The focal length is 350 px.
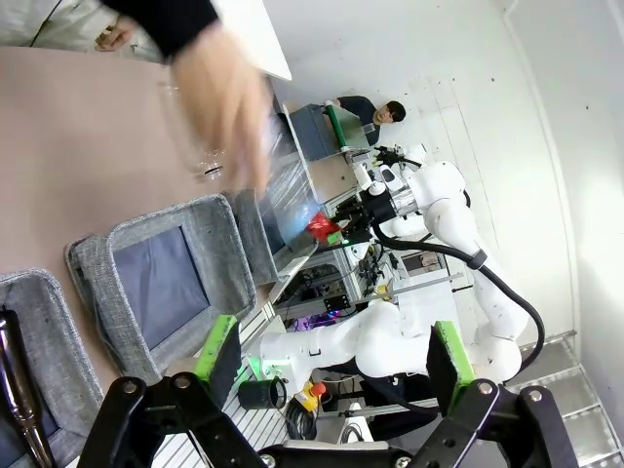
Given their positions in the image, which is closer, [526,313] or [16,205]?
[16,205]

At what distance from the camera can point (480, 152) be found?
2888mm

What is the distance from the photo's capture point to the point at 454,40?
8.741ft

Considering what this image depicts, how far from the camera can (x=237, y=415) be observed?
80.0 cm

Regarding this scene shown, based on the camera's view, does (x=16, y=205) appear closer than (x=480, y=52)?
Yes

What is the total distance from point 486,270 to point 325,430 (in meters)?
0.83

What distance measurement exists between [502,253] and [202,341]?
3162 mm

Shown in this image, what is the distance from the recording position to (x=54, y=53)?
0.40 m

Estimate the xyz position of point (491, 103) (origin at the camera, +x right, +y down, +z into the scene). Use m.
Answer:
(1.612, -1.212, 2.727)

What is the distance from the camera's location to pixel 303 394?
1021 millimetres

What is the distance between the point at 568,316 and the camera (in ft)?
9.53

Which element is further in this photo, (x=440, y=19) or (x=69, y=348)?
(x=440, y=19)

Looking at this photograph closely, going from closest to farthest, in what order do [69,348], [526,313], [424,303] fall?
[69,348] → [526,313] → [424,303]

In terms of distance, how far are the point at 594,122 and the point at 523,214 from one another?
125.3 centimetres

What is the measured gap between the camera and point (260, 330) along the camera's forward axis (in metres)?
1.01

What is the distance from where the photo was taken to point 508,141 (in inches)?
108.58

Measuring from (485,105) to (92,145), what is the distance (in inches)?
124.08

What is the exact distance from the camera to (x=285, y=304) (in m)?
2.26

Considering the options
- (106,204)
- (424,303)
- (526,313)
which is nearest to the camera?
(106,204)

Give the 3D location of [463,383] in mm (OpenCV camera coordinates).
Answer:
(47, 45, 97)

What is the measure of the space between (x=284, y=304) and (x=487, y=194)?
6.850 feet

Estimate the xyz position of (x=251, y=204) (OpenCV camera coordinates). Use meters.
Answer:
(-0.124, -0.072, 0.715)

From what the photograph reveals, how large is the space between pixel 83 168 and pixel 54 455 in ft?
1.31
